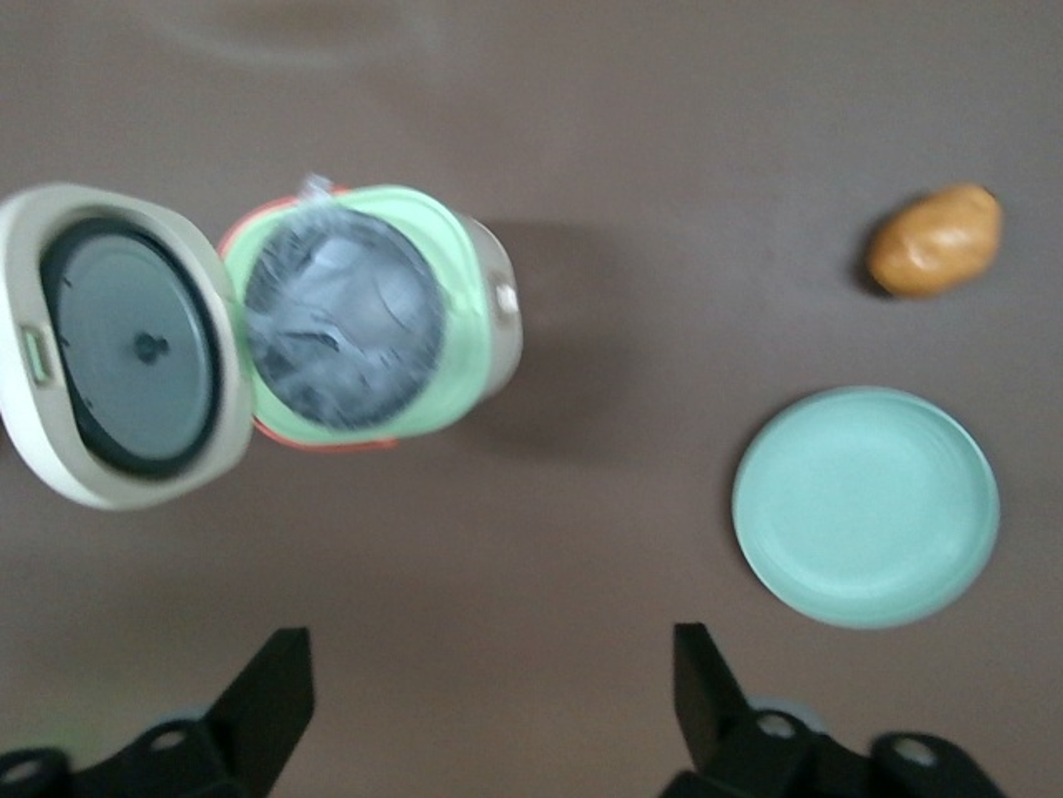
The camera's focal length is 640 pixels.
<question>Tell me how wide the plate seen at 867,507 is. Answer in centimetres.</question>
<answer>20.5 centimetres.</answer>
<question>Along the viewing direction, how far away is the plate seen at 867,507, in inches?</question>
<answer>20.7 inches.</answer>
